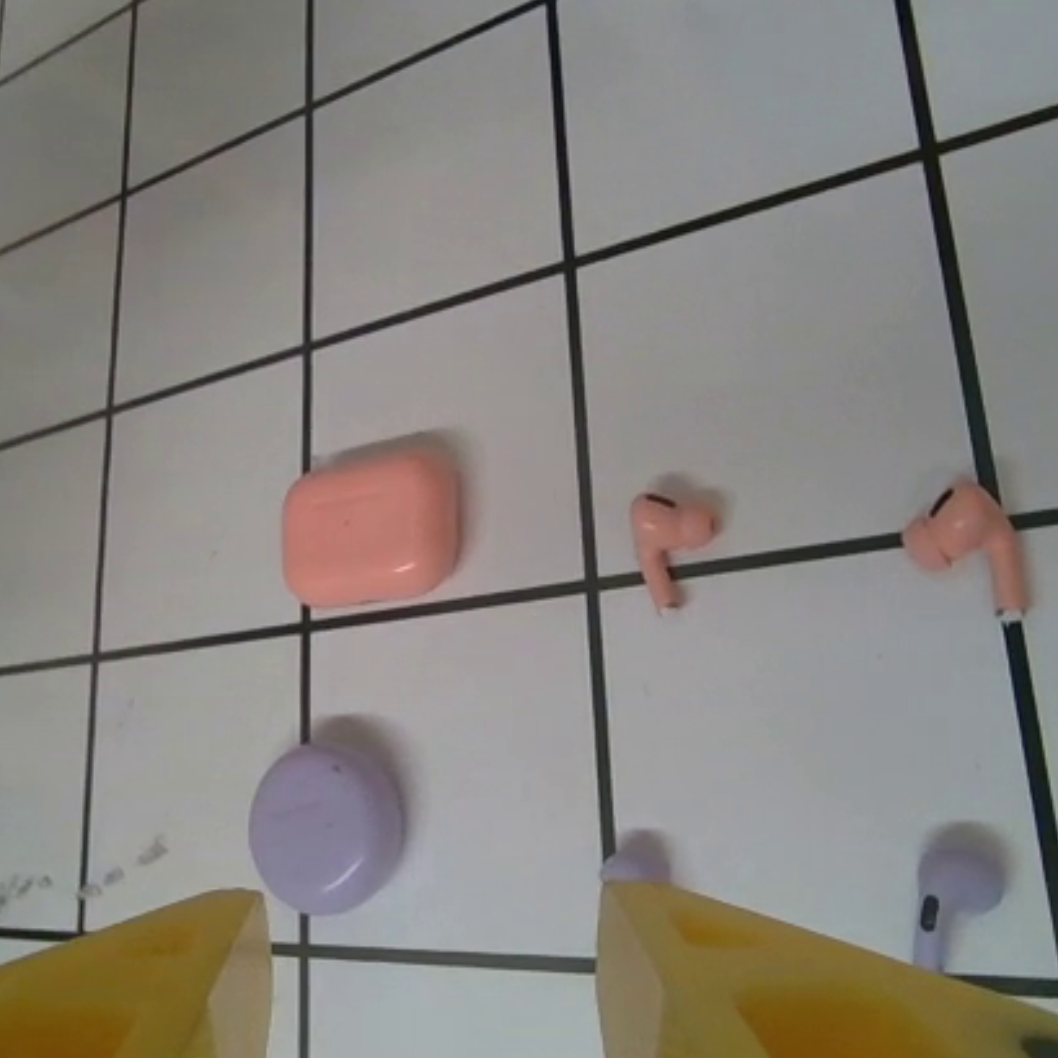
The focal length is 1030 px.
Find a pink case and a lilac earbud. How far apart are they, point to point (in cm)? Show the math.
Pink case: at (373, 518), depth ≈ 30.5 cm
Lilac earbud: at (960, 873), depth ≈ 22.1 cm
Gap across the image ≈ 15.4 cm
Depth gap = 30.5 - 22.1 = 8.4 cm
Distance = √(gap across the image² + depth gap²) = √(15.4² + 8.4²) = 17.5 cm
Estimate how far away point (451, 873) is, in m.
0.29
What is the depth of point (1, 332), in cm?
46.4
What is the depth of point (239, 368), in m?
0.38
